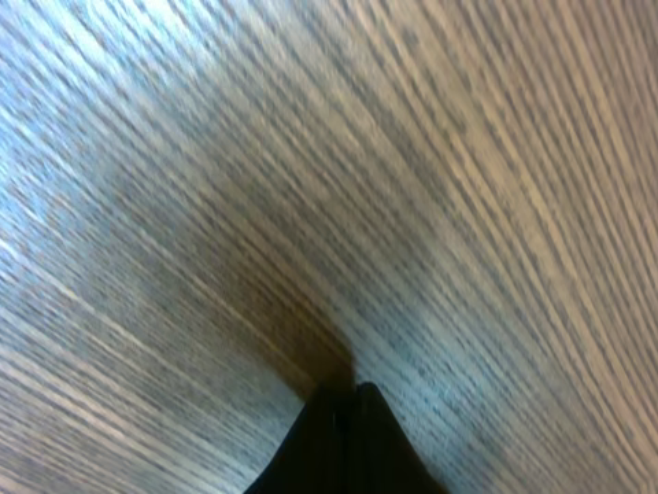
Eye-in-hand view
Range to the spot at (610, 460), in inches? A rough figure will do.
Its depth is about 5 in.
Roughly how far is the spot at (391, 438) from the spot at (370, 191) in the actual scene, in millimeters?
About 44 mm, straight-line.
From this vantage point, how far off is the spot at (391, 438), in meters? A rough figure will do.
Estimated at 0.07 m.
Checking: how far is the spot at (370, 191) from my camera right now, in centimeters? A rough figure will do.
9 cm or so.
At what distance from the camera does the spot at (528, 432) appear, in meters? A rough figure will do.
Close to 0.12 m.
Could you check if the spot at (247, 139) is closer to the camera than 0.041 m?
No.
